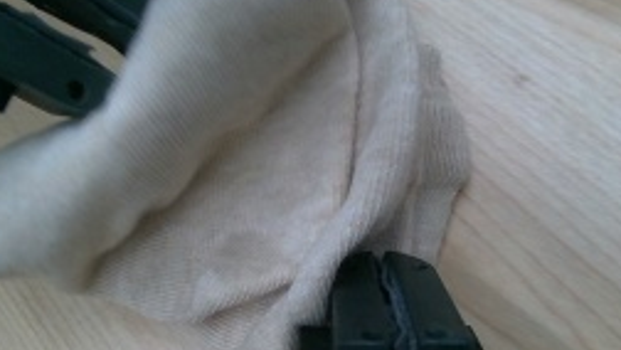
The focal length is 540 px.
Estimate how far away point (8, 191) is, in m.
0.09
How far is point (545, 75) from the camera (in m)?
0.12
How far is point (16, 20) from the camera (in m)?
0.08
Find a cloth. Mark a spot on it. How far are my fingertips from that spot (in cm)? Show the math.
Where the fingertips would meet: pixel (374, 289), depth ≈ 11.2 cm
Cloth: pixel (264, 158), depth ≈ 11.2 cm
Forward = object depth − fingertip depth = 11.2 − 11.2 = 0.0 cm
Right of the fingertips ≈ -2.3 cm
Down from the fingertips ≈ -2.7 cm
Straight-line distance = √(forward² + right² + down²) = √(0.0² + (-2.3)² + (-2.7)²) = 3.5 cm
